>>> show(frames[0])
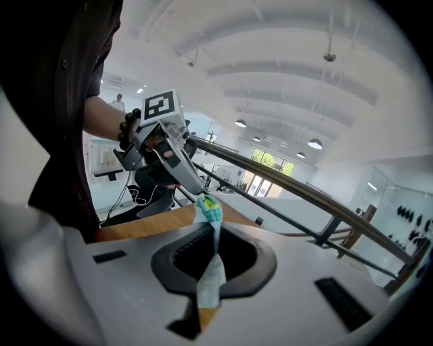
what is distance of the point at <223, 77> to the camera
3.20 meters
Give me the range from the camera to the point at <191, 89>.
3.63 meters
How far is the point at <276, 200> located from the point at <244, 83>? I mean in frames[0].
4.15 meters
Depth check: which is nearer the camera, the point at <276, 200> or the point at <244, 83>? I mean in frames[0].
the point at <276, 200>
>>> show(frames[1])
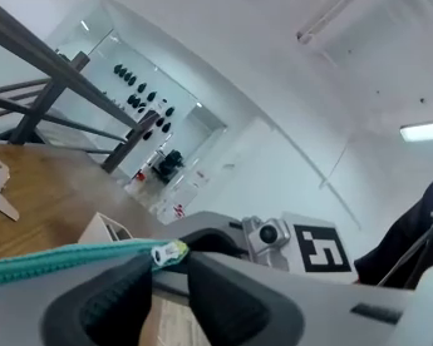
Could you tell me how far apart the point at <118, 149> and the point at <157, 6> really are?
2.05 meters
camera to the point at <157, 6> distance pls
1.93 meters
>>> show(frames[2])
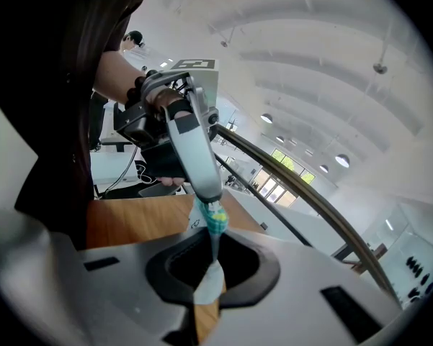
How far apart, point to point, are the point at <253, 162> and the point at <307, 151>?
3.65 meters
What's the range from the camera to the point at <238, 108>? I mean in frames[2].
5.27 meters
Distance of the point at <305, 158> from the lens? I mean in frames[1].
2.52 meters
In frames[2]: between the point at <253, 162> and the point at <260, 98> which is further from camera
the point at <253, 162>
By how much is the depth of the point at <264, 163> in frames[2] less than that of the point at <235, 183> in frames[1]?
1.72 meters
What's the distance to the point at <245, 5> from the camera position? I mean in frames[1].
2.20 meters
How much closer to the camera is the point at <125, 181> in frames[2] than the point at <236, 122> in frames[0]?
3.49 meters
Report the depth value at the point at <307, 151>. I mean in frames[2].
4.70 meters
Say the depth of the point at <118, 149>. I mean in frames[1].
1.85 meters
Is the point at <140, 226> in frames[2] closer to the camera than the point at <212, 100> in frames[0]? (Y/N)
Y
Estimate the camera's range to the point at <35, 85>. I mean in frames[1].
1.49 meters
